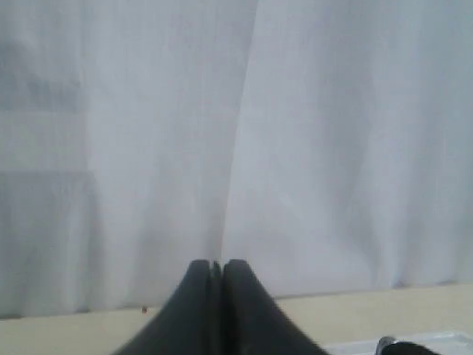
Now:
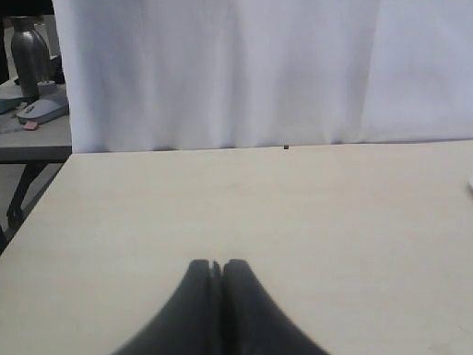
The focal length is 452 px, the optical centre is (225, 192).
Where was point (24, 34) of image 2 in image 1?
out of view
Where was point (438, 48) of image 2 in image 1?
[280, 219]
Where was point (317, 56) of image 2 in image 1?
[173, 226]
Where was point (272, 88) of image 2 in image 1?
[130, 253]
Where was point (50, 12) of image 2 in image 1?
out of view
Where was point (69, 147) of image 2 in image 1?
out of view
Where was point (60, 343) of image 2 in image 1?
out of view
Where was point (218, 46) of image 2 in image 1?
[73, 217]
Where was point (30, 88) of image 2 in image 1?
out of view
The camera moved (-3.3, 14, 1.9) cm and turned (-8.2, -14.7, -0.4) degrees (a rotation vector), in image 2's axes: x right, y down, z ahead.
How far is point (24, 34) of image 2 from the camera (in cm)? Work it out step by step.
Match in image 1: out of view, so can't triangulate
Estimated depth: about 97.0 cm
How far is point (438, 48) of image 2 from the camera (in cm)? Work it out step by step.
Match in image 1: (280, 219)
Lens distortion: small
Without the rotation = (280, 219) rotated by (8.2, 14.7, 0.4) degrees = (405, 154)
Shift in y = 154 - 48 = 106 px
Pixels from centre = 154 - 192 = -38 px
Depth = (focal length * move down - pixels from centre * move ahead) / shift = (452 * 14 - (-38) * 1.9) / 106 = (6328 - (-72.2)) / 106 = 6400.2 / 106 = 60.4 cm
